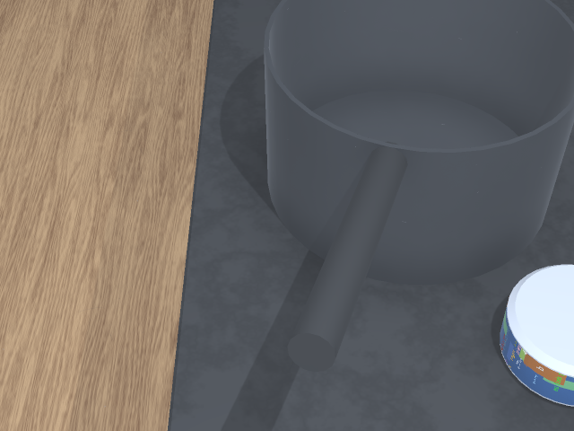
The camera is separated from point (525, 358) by 60.6 cm.
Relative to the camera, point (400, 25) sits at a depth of 76.7 cm.
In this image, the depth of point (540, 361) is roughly 59.6 cm.
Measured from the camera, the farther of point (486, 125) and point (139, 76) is point (139, 76).
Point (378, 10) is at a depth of 75.6 cm.
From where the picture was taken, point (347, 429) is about 60.0 cm away.
